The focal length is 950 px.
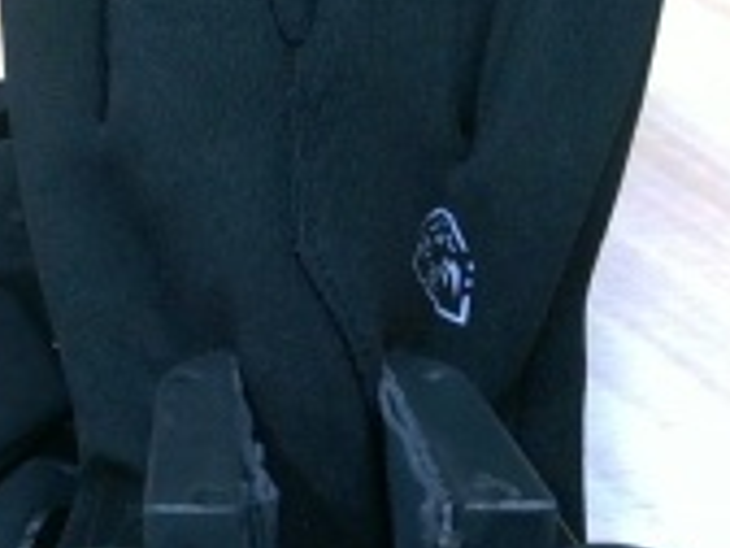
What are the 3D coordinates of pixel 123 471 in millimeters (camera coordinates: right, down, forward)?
(-29, 24, 110)

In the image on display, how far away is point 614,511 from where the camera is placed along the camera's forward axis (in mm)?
164

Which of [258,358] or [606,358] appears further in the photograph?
[606,358]

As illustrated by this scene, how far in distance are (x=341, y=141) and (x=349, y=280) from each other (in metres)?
0.016

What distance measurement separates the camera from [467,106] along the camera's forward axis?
0.120 metres

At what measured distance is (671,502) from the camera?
165 millimetres

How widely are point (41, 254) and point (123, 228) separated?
0.012 m

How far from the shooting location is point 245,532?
0.244ft

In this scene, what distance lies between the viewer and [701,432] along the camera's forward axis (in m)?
0.172

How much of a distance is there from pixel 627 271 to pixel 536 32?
8.5cm

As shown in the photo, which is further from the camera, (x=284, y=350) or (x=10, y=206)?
(x=10, y=206)

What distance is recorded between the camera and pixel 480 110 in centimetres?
11.9

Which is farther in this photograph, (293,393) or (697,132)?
(697,132)

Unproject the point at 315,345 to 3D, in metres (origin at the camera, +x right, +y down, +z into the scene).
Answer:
(-0.006, 0.008, 0.105)

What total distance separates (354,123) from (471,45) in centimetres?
1.9

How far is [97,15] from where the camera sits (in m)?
0.120

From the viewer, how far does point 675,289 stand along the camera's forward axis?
187mm

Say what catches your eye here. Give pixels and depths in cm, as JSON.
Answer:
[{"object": "small white logo", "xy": [449, 267], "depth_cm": 11.6}]
